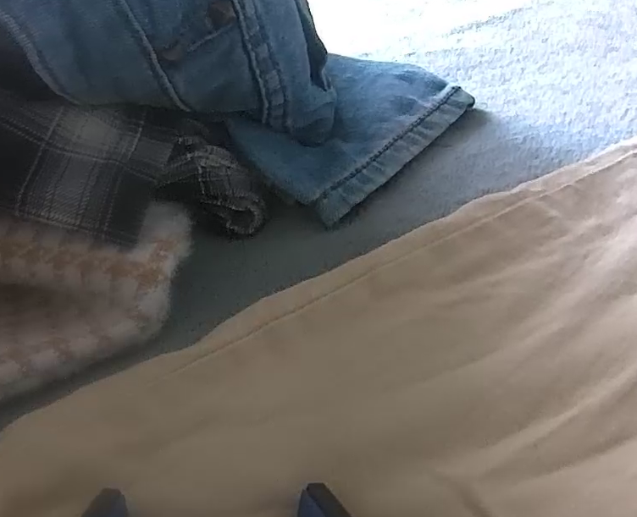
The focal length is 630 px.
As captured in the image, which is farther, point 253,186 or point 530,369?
point 253,186

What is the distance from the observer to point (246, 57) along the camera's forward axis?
22.3 centimetres

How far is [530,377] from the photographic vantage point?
0.16 metres

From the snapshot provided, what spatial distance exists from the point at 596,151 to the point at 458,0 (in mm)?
245

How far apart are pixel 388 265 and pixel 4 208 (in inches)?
5.08

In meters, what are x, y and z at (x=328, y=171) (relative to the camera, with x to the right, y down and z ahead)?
(0.004, -0.035, 0.252)

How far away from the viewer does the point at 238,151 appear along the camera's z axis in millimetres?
248

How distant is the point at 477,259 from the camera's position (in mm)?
197

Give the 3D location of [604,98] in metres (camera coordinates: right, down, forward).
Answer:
(0.152, -0.087, 0.299)

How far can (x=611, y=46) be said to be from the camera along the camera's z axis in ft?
1.17

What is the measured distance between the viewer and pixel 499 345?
0.17 metres

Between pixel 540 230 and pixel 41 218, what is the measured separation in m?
0.17

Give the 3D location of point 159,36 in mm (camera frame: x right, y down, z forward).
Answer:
(-49, -74, 193)

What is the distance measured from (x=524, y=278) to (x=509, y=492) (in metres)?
0.07

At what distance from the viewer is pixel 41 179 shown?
0.20 m

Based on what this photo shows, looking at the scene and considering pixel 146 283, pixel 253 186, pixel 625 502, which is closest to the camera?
pixel 625 502

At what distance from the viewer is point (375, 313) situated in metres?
0.18

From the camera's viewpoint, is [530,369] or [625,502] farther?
[530,369]

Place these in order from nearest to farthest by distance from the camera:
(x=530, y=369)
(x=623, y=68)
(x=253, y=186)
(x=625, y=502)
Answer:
(x=625, y=502) → (x=530, y=369) → (x=253, y=186) → (x=623, y=68)

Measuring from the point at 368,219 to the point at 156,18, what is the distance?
107 mm

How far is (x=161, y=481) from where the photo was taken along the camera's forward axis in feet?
0.49

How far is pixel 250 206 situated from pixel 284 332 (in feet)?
0.25
